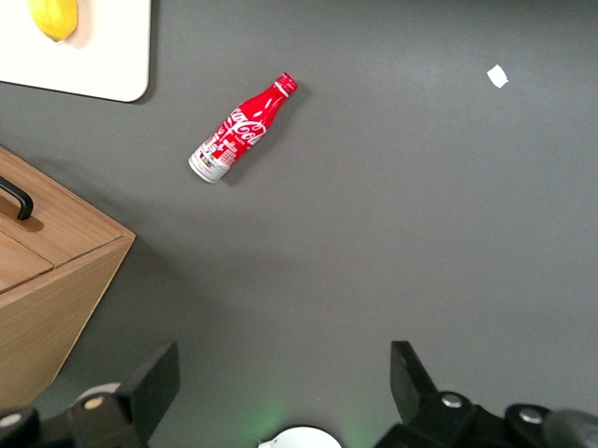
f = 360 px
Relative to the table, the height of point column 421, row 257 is 0.0 centimeters.
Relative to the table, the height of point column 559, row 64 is 0.0 centimeters.
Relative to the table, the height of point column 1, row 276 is 22.2 centimeters.
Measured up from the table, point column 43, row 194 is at 5.3 centimeters.
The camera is 55.0 centimeters above the table.
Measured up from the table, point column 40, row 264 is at 17.7 centimeters.
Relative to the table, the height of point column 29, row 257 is 17.7 centimeters.
